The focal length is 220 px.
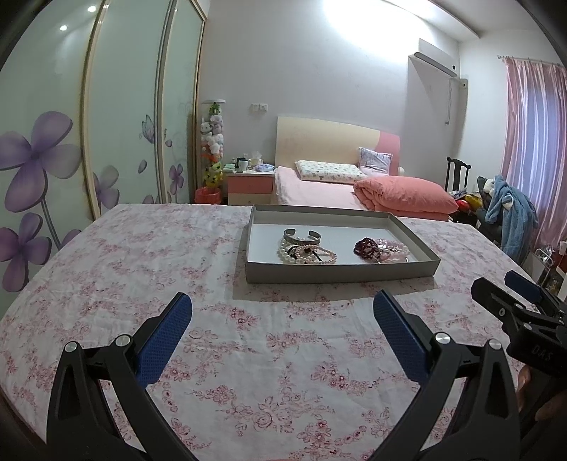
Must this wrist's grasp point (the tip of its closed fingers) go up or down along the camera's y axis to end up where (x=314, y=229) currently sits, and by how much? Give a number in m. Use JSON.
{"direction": "up", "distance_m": 0.036}

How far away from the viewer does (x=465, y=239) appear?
46.8 centimetres

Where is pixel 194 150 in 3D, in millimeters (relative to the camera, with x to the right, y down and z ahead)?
(-926, -836, 2066)

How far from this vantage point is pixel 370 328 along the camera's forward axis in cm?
22.5

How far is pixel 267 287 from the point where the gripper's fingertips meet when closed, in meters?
0.160

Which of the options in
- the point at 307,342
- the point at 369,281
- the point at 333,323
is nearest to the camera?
the point at 307,342

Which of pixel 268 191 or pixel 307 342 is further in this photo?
pixel 268 191

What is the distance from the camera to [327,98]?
201.9cm

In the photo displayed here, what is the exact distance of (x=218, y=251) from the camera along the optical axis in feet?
1.148

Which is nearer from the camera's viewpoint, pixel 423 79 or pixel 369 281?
pixel 369 281

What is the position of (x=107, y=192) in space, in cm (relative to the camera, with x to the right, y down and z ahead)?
(-87.5, -19.1, 81.8)

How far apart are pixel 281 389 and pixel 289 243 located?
0.247m

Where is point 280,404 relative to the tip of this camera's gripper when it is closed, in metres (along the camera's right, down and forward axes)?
(-0.001, 0.115, 0.014)

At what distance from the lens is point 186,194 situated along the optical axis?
205.1cm

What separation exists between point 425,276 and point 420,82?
9.793ft

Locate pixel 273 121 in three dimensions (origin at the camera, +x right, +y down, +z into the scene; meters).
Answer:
(-0.098, -1.146, 2.104)

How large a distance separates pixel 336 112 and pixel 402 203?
1424 millimetres

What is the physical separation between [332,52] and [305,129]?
3.335 ft

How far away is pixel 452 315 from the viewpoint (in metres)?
0.232

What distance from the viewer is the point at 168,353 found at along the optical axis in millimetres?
74

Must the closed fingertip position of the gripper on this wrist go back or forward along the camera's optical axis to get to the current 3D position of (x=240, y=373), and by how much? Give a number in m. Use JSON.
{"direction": "forward", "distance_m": 0.039}

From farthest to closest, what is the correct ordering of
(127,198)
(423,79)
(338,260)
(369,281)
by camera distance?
(423,79)
(127,198)
(338,260)
(369,281)

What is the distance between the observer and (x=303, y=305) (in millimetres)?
260

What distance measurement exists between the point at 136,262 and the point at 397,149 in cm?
272.8

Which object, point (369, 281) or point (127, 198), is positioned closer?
point (369, 281)

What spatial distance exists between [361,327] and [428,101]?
3.148 meters

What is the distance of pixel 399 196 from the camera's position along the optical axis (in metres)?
1.231
